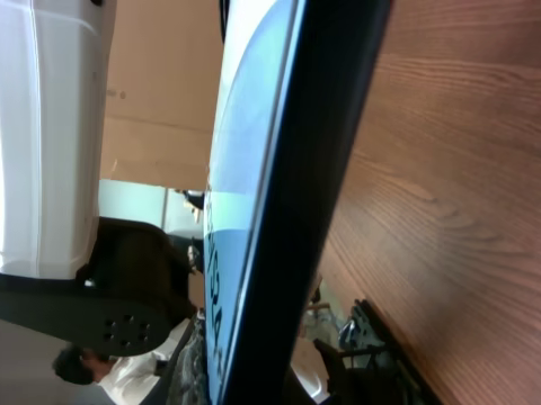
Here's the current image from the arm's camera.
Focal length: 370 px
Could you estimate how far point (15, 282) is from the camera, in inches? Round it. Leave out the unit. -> 9
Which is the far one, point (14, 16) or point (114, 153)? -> point (114, 153)
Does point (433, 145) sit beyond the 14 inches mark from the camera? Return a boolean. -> True
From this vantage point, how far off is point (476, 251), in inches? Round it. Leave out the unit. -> 16
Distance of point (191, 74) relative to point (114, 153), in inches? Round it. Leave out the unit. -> 10
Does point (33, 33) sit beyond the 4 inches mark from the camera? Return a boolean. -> True
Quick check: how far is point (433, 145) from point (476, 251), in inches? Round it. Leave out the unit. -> 6
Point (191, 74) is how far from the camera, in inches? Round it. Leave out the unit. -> 31
